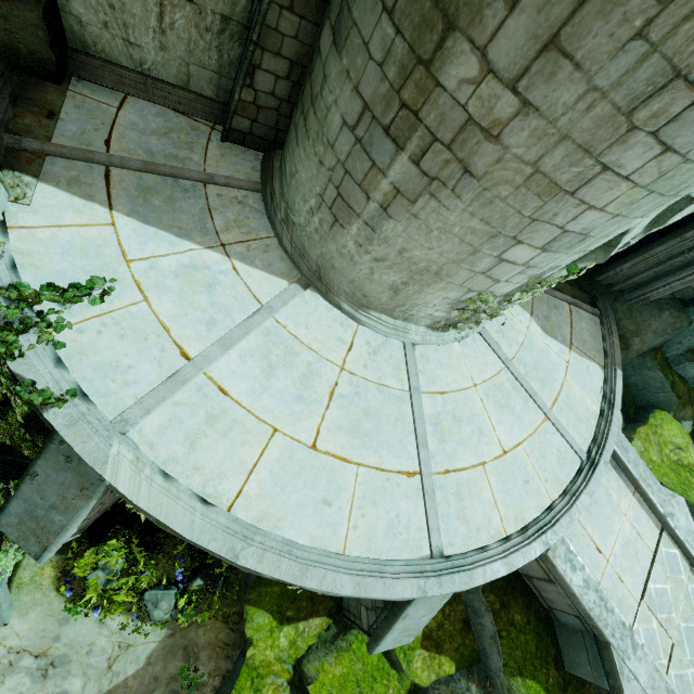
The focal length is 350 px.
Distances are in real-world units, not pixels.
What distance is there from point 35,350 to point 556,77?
6183 mm

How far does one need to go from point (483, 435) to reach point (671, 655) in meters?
5.82

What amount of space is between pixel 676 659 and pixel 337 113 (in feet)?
38.4

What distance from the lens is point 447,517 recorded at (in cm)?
586

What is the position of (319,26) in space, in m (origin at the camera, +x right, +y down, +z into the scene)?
(-0.41, -4.71, 5.10)

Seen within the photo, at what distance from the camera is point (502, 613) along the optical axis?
6.95 meters

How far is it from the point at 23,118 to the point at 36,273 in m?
2.64

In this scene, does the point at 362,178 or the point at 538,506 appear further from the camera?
the point at 538,506

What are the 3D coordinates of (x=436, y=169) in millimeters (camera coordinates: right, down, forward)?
(1042, -2066, 4043)

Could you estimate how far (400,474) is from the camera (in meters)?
5.78

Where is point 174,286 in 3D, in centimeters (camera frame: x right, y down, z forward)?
(-264, -92, 529)

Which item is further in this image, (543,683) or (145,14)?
(543,683)

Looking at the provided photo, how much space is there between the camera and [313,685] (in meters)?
6.31

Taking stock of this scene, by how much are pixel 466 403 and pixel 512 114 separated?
16.3 feet

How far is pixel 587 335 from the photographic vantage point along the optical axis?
9.62m

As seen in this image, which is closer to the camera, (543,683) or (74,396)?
(74,396)

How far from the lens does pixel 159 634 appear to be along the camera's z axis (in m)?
6.77

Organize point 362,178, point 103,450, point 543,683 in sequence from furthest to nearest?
point 543,683
point 362,178
point 103,450

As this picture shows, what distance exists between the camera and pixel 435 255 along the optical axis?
16.5 feet

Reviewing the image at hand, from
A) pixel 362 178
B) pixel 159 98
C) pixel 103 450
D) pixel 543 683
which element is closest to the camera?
pixel 103 450

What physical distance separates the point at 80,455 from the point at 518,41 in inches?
237

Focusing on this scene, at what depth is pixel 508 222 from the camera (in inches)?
169

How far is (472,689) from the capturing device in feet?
22.4
